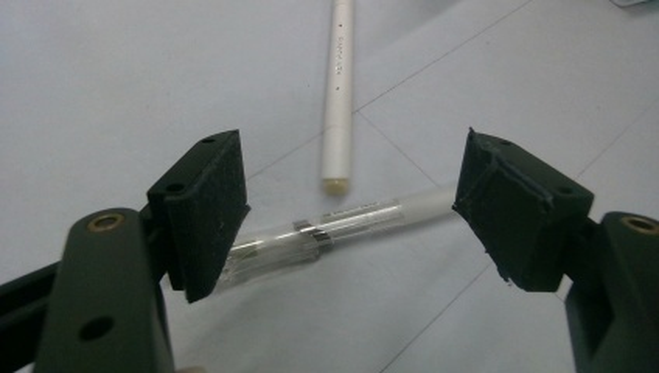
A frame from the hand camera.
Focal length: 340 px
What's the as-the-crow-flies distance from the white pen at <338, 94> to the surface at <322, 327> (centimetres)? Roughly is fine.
About 11 centimetres apart.
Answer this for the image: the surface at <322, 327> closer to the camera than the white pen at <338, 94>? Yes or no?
Yes.
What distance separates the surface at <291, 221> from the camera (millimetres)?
143 millimetres.
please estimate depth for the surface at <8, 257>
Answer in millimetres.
Close to 133 millimetres.
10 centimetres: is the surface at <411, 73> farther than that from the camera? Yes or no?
Yes.
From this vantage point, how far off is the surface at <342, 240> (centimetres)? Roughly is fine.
Close to 14 centimetres.
